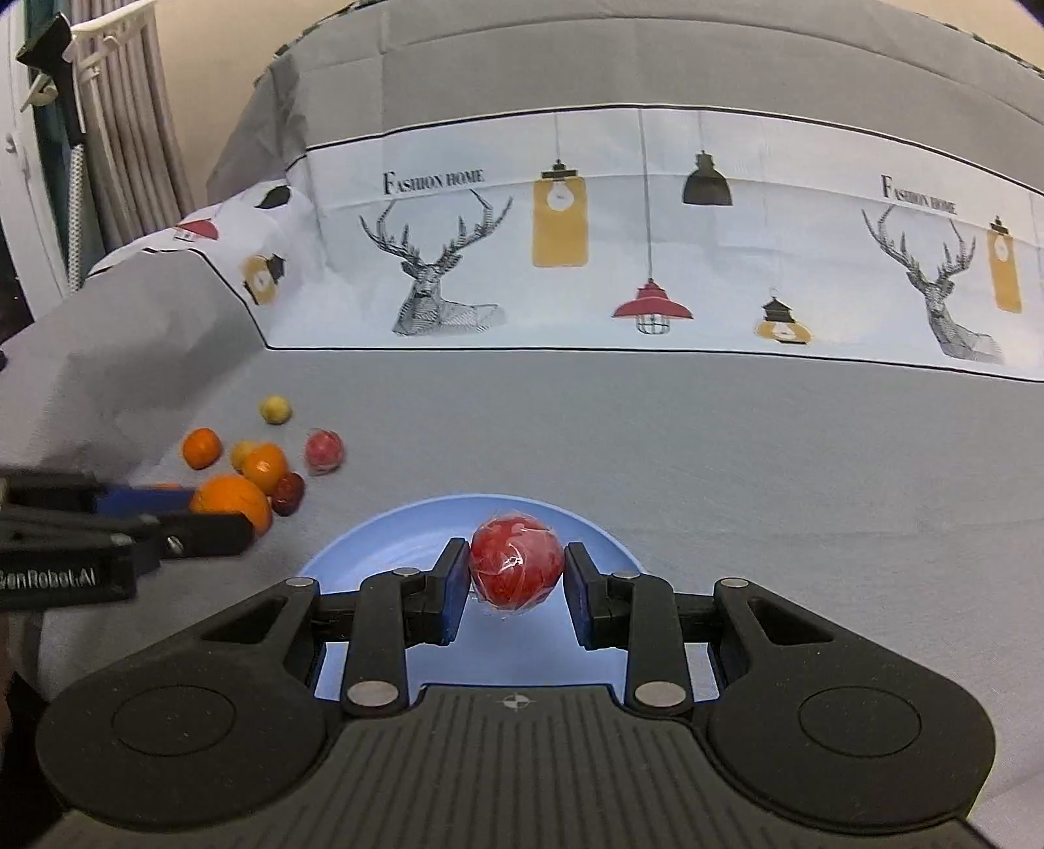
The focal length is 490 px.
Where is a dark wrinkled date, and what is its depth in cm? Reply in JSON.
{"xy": [288, 494], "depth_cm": 31.4}
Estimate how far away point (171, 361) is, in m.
0.38
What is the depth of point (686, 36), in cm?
39.8
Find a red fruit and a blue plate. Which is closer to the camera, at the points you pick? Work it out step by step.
Red fruit: at (516, 558), depth ≈ 13.5 cm
Blue plate: at (527, 650), depth ≈ 22.2 cm
Depths: 13.5 < 22.2
Closer to the camera: red fruit
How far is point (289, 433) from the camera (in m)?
0.39
